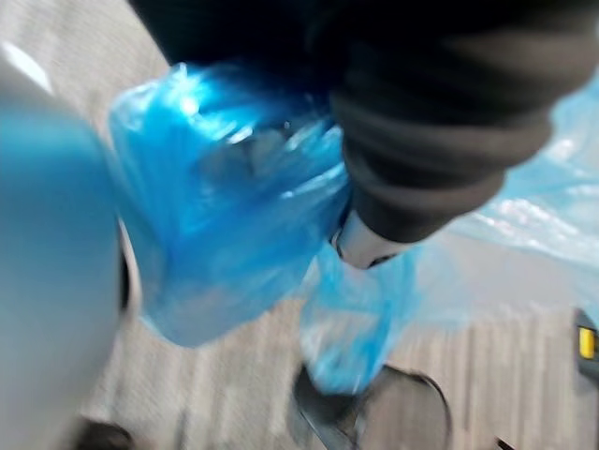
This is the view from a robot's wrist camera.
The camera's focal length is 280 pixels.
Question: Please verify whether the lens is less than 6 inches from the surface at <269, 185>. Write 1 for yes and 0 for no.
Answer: 1

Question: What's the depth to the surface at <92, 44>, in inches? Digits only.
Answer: 19.4

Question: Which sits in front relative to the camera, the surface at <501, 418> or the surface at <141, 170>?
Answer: surface at <141, 170>

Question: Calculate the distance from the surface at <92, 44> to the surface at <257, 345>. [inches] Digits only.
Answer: 25.9

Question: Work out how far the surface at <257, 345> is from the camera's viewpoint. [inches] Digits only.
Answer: 24.9

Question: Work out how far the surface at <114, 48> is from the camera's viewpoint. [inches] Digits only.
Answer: 20.0

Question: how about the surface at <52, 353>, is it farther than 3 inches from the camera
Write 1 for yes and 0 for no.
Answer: 1

